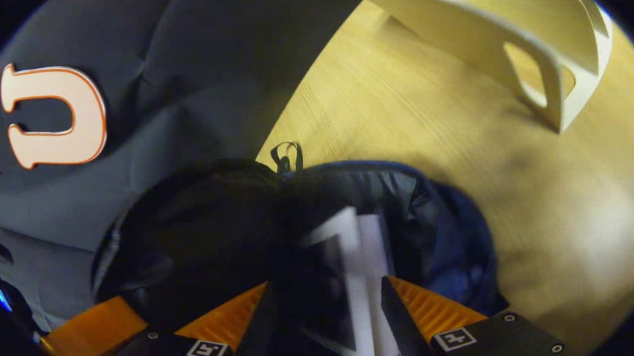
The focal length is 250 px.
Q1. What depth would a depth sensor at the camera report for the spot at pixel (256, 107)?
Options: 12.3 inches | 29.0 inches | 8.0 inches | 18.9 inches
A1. 18.9 inches

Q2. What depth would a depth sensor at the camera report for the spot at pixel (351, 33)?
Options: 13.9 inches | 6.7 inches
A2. 13.9 inches

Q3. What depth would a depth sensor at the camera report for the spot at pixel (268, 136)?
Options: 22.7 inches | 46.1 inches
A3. 22.7 inches

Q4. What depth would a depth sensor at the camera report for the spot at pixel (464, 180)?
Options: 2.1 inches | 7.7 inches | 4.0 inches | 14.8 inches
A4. 7.7 inches

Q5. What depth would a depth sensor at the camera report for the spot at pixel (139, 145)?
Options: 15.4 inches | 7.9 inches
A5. 15.4 inches

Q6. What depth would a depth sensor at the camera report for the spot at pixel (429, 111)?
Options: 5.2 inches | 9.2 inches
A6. 9.2 inches

